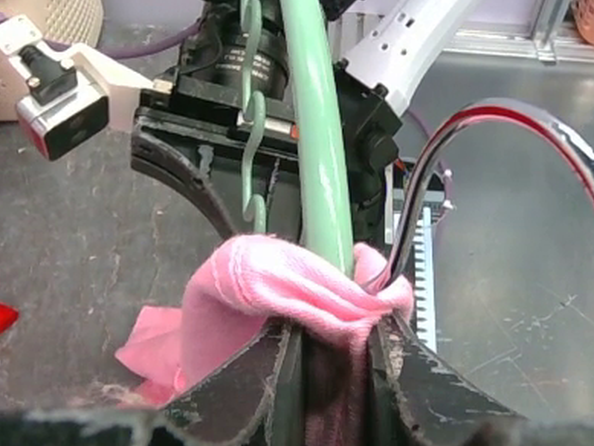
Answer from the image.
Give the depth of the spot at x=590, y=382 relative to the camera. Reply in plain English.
Its depth is about 0.507 m.
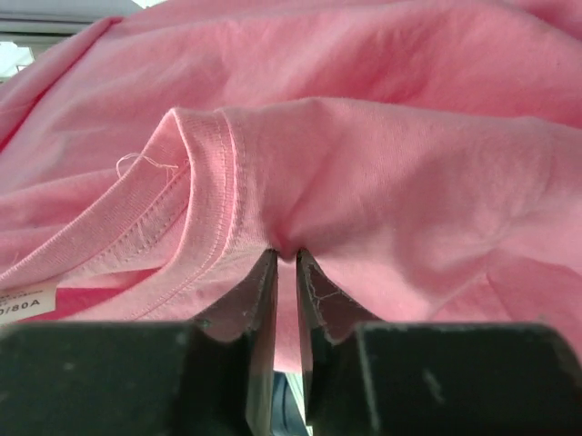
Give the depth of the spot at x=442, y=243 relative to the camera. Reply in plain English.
Its depth is about 0.164 m.
